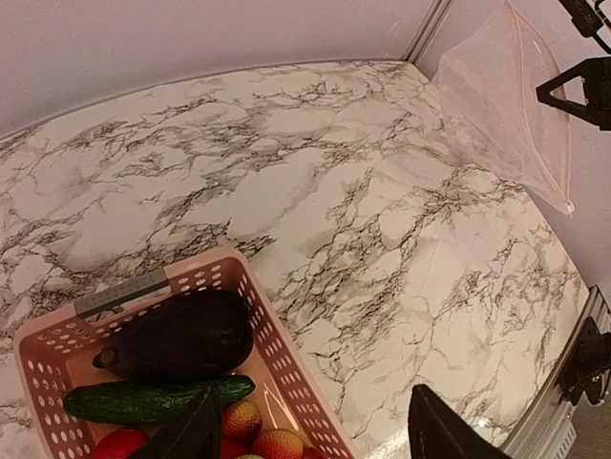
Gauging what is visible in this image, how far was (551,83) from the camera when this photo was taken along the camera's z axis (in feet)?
0.825

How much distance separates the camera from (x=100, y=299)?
204 millimetres

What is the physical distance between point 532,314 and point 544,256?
149 mm

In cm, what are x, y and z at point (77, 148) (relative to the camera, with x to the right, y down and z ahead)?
(-31.7, -11.8, 34.7)

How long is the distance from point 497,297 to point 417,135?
0.317m

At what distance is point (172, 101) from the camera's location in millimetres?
431

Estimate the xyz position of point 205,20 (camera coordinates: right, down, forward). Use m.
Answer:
(-0.166, -0.337, 0.410)

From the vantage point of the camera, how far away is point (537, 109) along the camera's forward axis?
0.933ft

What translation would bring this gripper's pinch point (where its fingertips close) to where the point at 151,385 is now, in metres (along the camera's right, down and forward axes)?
(-0.132, 0.069, 0.130)

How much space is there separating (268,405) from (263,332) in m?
0.078

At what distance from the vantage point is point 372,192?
0.447 m

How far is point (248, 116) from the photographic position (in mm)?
455

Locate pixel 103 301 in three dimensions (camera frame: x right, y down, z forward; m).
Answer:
(-0.156, 0.049, 0.205)

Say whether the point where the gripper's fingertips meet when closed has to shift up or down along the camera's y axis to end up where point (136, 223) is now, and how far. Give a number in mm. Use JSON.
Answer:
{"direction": "up", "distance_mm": 67}

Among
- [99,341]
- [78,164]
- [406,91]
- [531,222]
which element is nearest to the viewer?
[99,341]

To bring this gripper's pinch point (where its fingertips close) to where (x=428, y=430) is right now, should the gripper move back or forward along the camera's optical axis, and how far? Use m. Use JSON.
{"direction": "back", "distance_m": 0.020}

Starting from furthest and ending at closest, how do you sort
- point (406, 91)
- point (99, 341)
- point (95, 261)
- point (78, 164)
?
1. point (406, 91)
2. point (78, 164)
3. point (95, 261)
4. point (99, 341)

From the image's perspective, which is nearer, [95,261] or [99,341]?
[99,341]

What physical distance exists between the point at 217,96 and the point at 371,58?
415 mm

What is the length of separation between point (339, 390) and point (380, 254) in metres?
0.175

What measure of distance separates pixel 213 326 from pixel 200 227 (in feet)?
0.485

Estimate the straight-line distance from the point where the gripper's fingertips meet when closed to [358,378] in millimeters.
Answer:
246

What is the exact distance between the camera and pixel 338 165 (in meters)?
0.453

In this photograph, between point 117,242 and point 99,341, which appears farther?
point 117,242

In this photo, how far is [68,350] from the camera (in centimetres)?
22.4

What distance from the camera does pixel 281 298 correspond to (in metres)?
0.335

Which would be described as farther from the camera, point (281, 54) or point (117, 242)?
point (281, 54)
